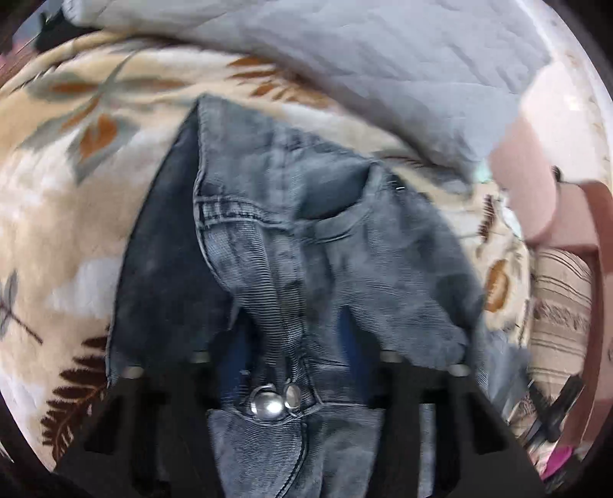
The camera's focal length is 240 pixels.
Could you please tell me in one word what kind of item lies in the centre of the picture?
Jeans
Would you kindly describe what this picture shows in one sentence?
A robot's dark gripper is held over a crumpled piece of blue-grey denim clothing with metal buttons, lying on cream fabric printed with brown and orange leaves.
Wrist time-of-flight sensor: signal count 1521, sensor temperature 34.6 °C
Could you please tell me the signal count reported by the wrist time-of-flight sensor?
The signal count is 1521.
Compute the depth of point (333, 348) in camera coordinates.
12.0 centimeters
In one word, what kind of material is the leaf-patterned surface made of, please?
Fabric
